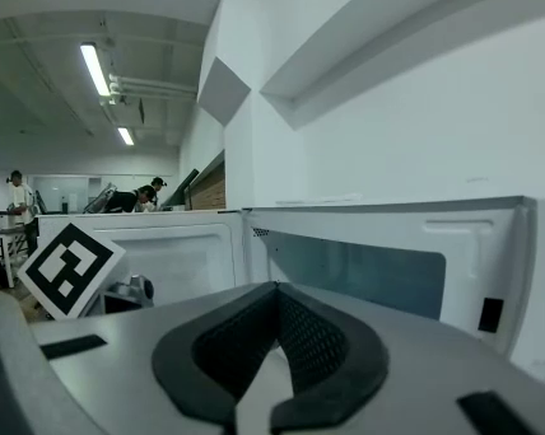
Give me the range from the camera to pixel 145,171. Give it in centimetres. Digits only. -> 431.8
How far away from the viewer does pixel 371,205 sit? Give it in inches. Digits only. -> 5.4
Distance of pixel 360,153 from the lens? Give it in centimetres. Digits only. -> 50.4
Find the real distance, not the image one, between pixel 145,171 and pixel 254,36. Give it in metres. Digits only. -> 4.839
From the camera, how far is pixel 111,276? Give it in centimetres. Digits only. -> 10.1
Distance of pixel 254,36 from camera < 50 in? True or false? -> true
